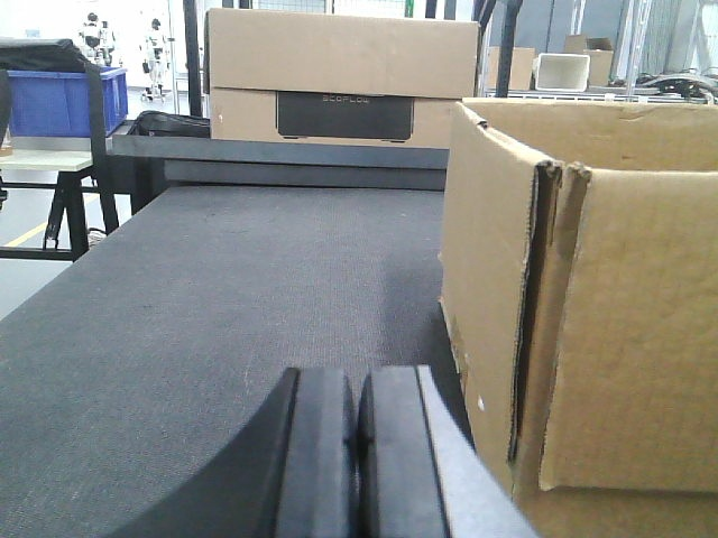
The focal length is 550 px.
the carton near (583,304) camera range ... 21.9cm.
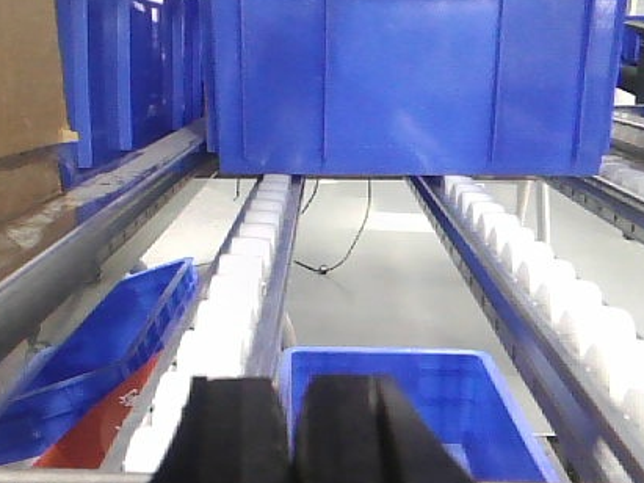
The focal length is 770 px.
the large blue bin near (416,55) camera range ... 61.9cm.
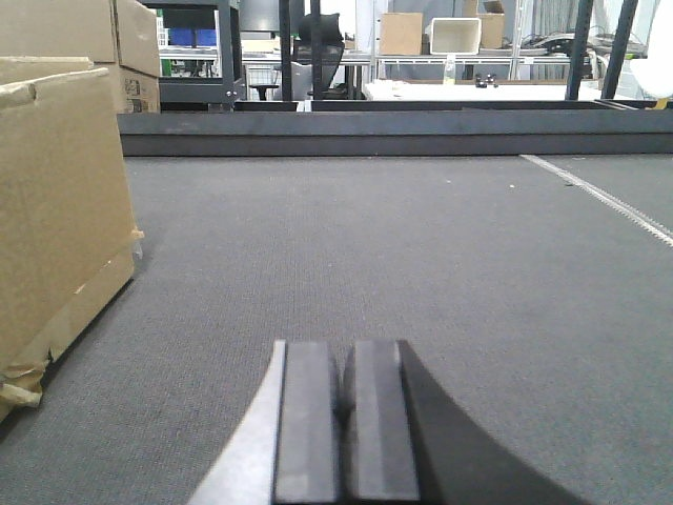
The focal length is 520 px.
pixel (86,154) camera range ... 40.6cm.
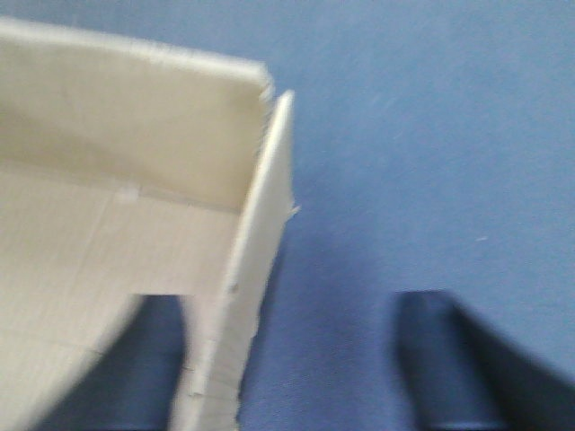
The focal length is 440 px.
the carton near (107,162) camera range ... 37.4cm.
